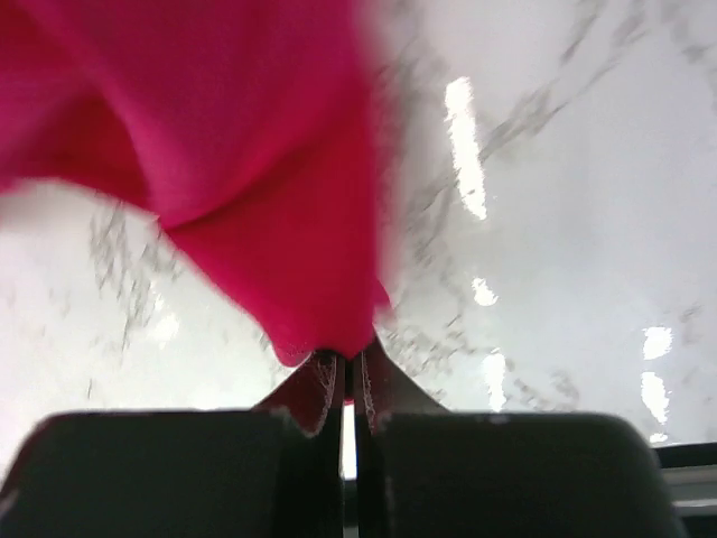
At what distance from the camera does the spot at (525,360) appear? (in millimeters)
I'd estimate 185 mm.
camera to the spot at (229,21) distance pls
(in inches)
5.1 in or so.
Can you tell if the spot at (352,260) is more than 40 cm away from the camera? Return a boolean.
False
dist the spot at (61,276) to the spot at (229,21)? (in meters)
Roughly 0.131 m.
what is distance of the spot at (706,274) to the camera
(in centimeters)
Estimated at 16.2 cm.
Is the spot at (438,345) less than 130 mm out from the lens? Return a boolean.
False
